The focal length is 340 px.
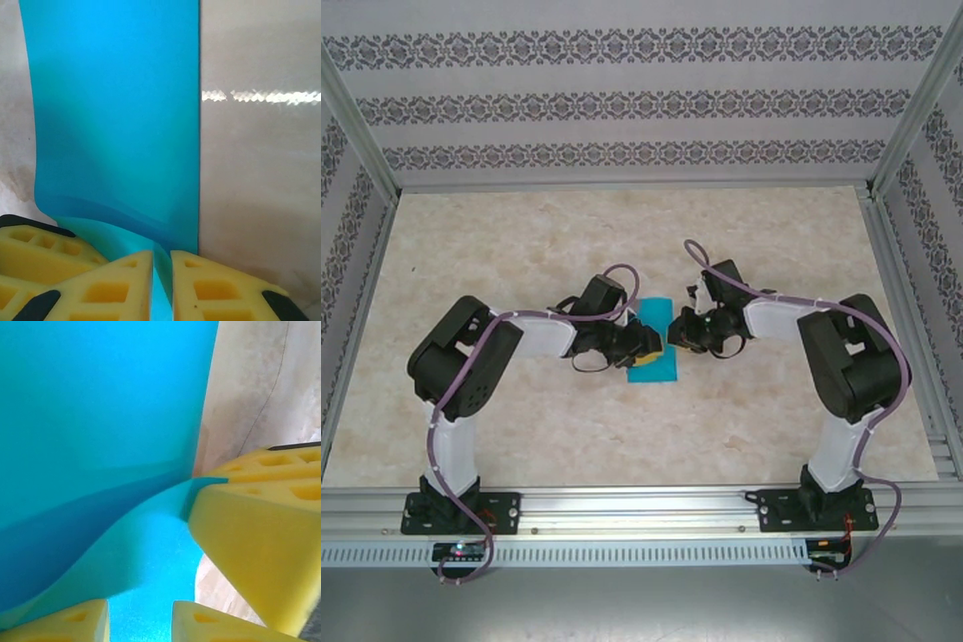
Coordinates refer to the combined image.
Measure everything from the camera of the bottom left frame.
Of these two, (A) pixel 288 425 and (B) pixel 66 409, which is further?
(A) pixel 288 425

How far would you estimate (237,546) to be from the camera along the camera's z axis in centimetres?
8.4

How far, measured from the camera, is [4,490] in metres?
0.059

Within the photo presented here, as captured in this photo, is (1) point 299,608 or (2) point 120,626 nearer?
(1) point 299,608

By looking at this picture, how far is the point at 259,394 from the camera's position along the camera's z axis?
0.137 m

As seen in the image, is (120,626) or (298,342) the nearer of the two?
(120,626)

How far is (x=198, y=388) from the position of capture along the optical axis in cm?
9.5

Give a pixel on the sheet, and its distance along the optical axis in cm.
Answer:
(41,411), 6.0 cm

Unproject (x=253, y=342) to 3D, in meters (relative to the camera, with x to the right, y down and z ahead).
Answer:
(0.031, -0.047, 0.118)

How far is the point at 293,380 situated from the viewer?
16.3 centimetres

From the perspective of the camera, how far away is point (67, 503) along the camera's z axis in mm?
72

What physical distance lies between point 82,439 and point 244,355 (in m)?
0.071

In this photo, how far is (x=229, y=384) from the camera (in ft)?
0.375

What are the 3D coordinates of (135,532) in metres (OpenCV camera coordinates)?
(-0.007, 0.013, 0.089)

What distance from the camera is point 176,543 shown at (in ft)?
0.346

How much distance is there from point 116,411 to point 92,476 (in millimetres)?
15

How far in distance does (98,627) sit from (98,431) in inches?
1.69

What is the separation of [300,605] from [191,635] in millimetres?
23
